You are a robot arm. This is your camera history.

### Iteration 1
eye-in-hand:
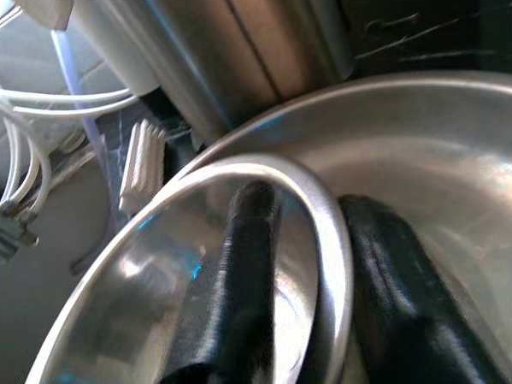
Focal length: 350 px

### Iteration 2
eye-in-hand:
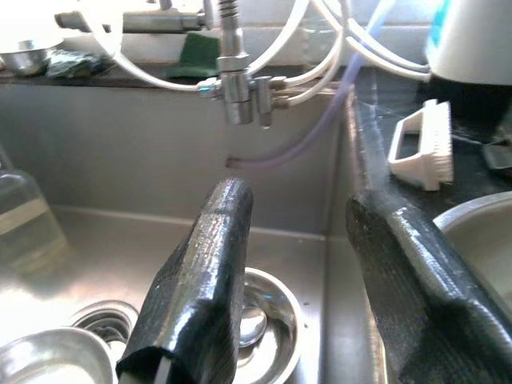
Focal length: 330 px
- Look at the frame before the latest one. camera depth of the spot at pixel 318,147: 164 mm
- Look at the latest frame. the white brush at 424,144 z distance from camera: 191 mm
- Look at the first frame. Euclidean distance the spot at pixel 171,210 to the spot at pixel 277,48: 95 mm
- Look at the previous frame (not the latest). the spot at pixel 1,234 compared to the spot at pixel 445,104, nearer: the spot at pixel 445,104
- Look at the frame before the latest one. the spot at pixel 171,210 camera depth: 147 mm
